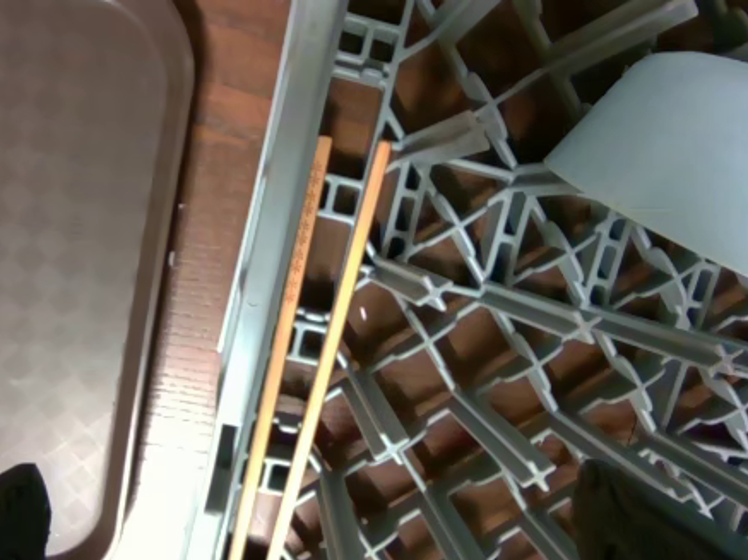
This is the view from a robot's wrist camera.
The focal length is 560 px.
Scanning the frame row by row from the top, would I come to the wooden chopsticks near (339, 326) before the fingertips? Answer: Yes.
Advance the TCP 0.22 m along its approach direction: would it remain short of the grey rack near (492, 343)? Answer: No.
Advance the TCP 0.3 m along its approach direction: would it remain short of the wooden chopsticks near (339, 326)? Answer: No.
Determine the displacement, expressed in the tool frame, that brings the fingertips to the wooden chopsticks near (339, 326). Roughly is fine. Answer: Move the gripper 2 cm to the right, 4 cm down and 15 cm forward.
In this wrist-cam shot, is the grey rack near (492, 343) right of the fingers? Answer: Yes.
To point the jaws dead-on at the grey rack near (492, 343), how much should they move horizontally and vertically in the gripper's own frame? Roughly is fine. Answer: In the gripper's own frame, pointing the fingers straight at the grey rack near (492, 343) calls for a shift of 10 cm to the right and 6 cm down.
